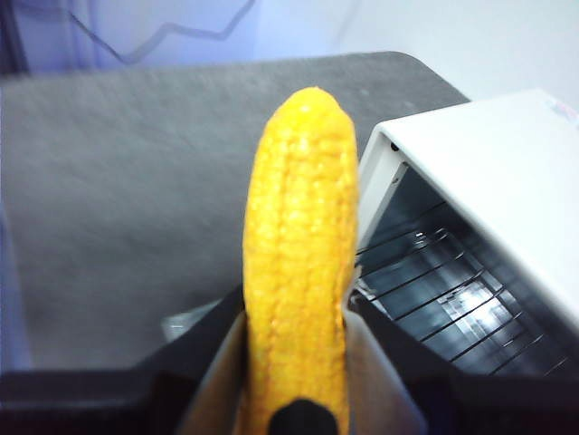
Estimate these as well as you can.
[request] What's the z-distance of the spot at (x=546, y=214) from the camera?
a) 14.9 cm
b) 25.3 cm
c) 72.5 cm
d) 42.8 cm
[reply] b
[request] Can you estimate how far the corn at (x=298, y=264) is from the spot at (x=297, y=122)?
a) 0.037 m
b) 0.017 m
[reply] a
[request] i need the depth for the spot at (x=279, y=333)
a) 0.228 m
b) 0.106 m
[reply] b
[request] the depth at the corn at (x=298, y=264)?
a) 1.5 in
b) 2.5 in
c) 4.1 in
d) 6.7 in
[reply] c
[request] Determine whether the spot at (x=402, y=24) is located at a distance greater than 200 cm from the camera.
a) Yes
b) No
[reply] b
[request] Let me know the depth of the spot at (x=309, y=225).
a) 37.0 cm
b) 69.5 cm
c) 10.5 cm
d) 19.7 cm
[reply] c
